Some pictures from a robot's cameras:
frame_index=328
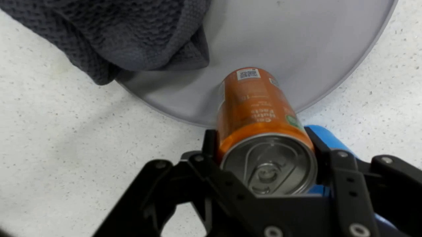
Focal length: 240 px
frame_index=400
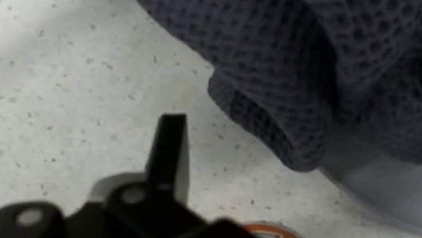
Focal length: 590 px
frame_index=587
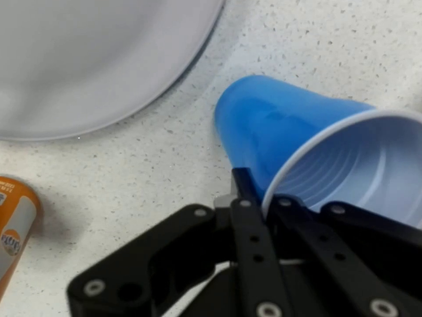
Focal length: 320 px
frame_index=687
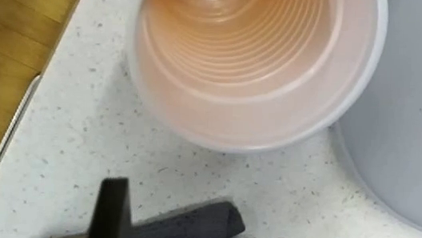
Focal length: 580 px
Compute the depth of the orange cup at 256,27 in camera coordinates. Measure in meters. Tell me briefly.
Looks like 0.299 metres.
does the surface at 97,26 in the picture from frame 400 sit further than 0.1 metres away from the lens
yes
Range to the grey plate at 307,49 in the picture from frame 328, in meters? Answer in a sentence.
The grey plate at 307,49 in the picture from frame 328 sits about 0.222 metres away.
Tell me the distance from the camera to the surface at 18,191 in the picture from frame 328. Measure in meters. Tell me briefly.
0.320 metres or so.
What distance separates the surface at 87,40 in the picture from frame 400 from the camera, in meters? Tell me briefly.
Its depth is about 0.258 metres.
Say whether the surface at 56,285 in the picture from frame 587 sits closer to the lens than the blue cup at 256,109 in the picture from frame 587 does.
no
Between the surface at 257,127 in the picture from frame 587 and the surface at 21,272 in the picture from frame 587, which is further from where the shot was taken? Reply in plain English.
Looks like the surface at 21,272 in the picture from frame 587.
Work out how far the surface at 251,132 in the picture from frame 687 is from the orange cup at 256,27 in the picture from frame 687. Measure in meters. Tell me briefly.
Around 0.082 metres.
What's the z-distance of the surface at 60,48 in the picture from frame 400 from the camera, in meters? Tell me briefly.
Looks like 0.262 metres.
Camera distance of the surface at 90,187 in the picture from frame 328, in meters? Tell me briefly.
0.315 metres or so.
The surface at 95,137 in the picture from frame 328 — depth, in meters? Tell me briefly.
It's roughly 0.278 metres from the lens.
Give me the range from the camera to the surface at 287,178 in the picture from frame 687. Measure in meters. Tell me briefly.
Around 0.380 metres.
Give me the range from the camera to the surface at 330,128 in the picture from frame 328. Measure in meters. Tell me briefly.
Approximately 0.267 metres.
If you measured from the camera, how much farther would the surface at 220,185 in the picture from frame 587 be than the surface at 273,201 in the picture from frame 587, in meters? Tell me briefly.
Approximately 0.149 metres.
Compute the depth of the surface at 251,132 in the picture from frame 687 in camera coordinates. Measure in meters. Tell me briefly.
Looks like 0.235 metres.
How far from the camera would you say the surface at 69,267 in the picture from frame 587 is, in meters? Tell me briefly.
It's 0.309 metres away.
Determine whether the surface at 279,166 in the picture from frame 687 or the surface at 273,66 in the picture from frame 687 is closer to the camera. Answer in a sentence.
It looks like the surface at 273,66 in the picture from frame 687 is nearer.
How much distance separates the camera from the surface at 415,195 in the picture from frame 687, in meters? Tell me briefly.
It's 0.388 metres away.
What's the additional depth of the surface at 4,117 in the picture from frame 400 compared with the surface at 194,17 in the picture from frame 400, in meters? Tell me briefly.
I'd say 0.121 metres.
